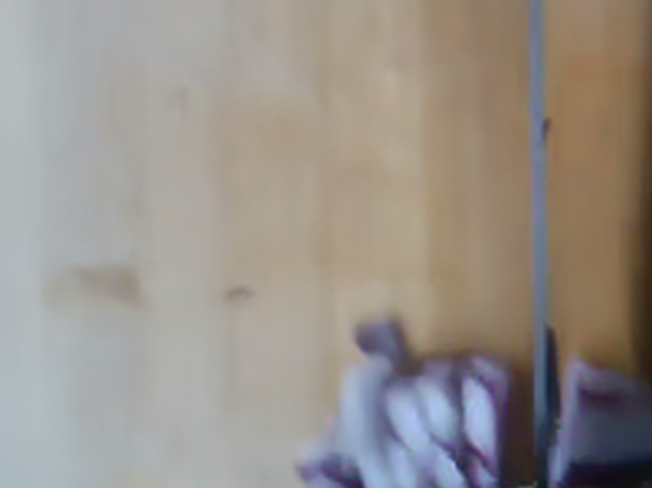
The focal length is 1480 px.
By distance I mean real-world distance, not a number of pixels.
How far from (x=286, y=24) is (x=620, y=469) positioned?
10.9 centimetres

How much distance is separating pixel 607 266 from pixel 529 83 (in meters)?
0.040

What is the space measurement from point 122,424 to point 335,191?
0.214 ft

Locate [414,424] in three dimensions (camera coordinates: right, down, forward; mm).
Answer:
(17, 34, 287)

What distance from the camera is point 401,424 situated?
28.9cm

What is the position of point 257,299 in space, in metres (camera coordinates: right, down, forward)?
(-0.014, 0.011, 0.307)

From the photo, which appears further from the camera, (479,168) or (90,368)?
(90,368)

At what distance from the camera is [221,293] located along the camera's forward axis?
1.013ft

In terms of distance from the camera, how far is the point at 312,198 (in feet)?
0.990

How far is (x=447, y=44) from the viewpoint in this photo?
11.46 inches

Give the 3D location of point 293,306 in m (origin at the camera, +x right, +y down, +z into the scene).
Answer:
(-0.006, 0.012, 0.306)

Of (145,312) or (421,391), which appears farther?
(145,312)

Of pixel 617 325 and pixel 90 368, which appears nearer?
pixel 617 325

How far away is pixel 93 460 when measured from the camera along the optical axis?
1.049 feet

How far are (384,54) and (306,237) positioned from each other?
4.0 centimetres

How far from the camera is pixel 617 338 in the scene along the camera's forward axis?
291 millimetres

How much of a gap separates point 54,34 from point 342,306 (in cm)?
8.0

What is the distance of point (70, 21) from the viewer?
30.9 centimetres

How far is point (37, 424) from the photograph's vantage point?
322mm

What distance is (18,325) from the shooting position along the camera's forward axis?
0.320 m
